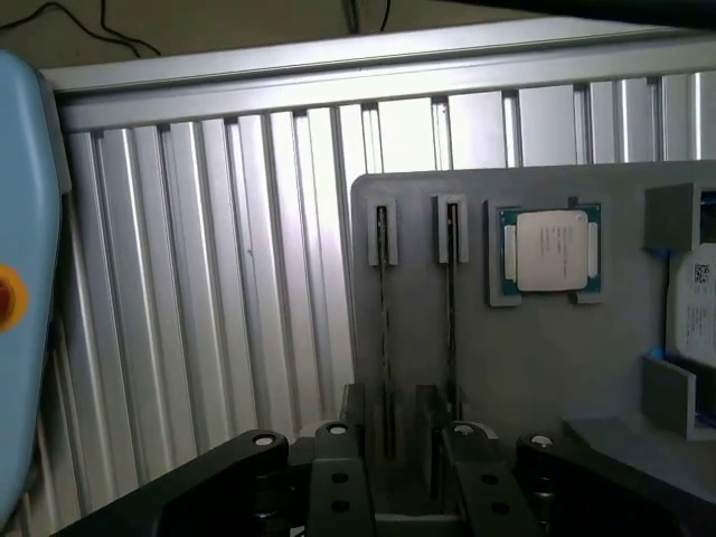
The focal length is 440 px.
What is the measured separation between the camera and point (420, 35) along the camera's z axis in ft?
0.81

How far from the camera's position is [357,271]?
25.0 cm

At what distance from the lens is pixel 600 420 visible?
0.25m

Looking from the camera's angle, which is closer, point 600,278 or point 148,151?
point 600,278

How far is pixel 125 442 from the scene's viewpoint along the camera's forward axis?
274 mm

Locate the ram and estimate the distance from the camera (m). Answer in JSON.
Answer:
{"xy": [384, 336], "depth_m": 0.248}

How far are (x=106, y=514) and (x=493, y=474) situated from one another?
0.233 feet

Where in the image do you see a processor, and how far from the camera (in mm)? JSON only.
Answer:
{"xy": [547, 252], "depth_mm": 231}

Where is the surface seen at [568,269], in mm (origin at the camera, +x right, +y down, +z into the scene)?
(112, -2, 232)

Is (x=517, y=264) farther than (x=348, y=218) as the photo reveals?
No

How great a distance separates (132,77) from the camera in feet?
0.83

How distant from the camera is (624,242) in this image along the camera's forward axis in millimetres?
242

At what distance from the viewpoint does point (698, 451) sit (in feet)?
0.83

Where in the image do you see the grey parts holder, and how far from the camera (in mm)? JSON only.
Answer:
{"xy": [503, 369], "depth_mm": 251}

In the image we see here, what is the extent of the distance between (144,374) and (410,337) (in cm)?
16.4

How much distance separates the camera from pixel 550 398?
0.825 feet

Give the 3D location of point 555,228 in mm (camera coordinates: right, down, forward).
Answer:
(104, -24, 230)

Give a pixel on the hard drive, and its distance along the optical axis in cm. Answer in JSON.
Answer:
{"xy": [694, 302], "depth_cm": 21.8}

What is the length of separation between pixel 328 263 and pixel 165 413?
5.46 inches

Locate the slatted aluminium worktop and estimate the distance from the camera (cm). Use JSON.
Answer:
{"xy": [224, 280], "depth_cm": 26.4}

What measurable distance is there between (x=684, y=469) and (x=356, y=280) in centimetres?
22.0
